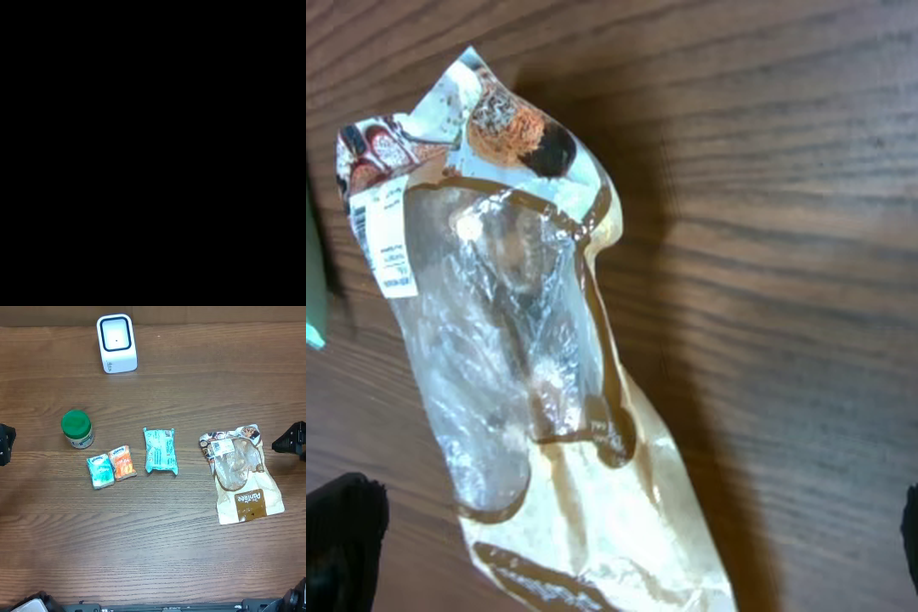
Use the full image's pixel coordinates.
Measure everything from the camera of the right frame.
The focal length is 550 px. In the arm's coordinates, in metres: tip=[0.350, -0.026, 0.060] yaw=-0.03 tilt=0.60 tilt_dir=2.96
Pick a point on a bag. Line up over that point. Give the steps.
Bag: at (516, 364)
Where the gripper would land: (796, 365)
Offset right in the picture: about -0.082 m
Offset up in the picture: about -0.012 m
Picture right, in the arm's axes = (cos(yaw), sin(yaw)) = (cos(-0.03), sin(-0.03)) = (1.000, -0.030)
Picture up, in the arm's axes = (-sin(yaw), cos(yaw)) = (0.030, 1.000)
Move = offset right * picture right + offset up * picture up = -0.082 * (1.000, -0.030) + (-0.012) * (0.030, 1.000) = (-0.082, -0.010) m
New position = tip + move = (0.350, -0.026) + (-0.082, -0.010) = (0.268, -0.036) m
Length of the move = sqrt((-0.082)^2 + (-0.010)^2) = 0.083 m
Lined up already (within 0.02 m)? 0.083 >= 0.02, so no
